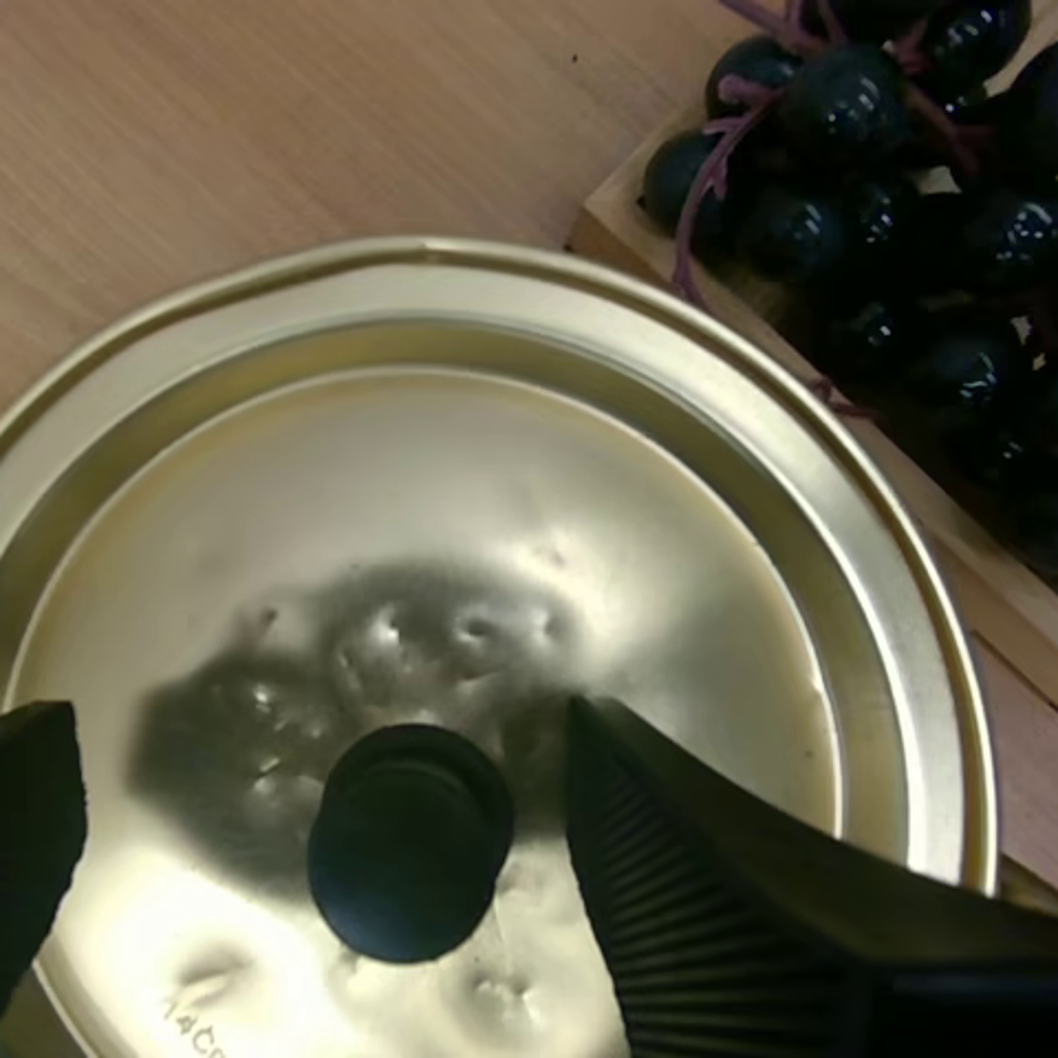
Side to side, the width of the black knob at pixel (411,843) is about 2.3 centimeters.
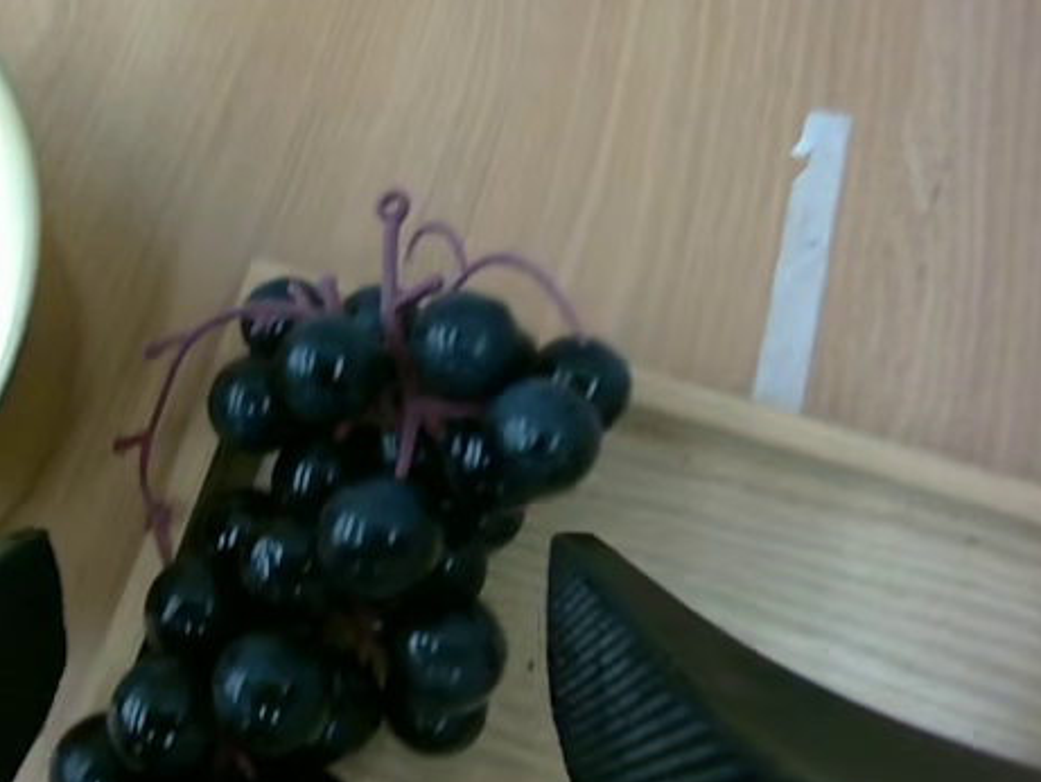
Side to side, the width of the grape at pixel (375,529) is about 2.1 centimeters.
